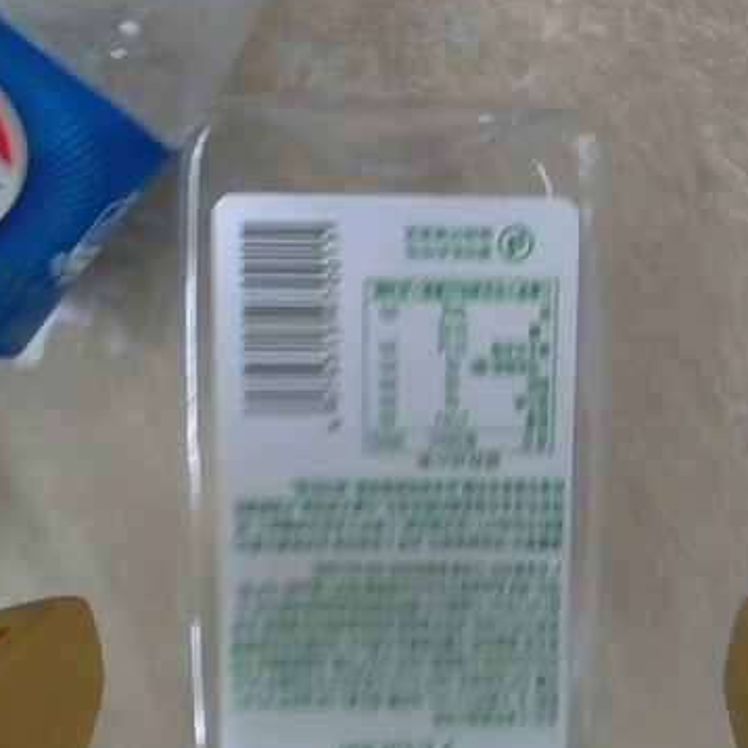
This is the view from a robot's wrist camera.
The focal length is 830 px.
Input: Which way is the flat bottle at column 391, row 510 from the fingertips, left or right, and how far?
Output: left by 0.003 meters
